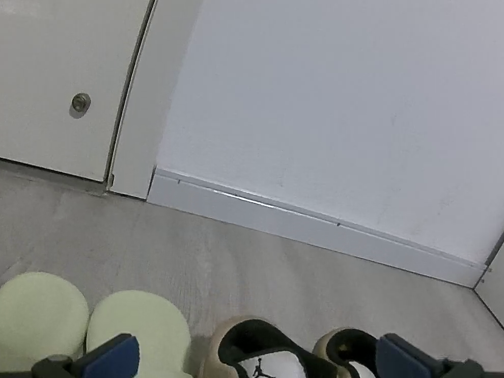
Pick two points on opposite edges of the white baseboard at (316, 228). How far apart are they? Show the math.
Actual span ~ 5.5 cm
Edges: (312, 244), (320, 214)
Apparent span = sqrt((320 - 312)**2 + (244 - 214)**2) = 31 px
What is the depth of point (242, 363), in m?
0.257
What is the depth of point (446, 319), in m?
0.621
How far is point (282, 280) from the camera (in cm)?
53.7
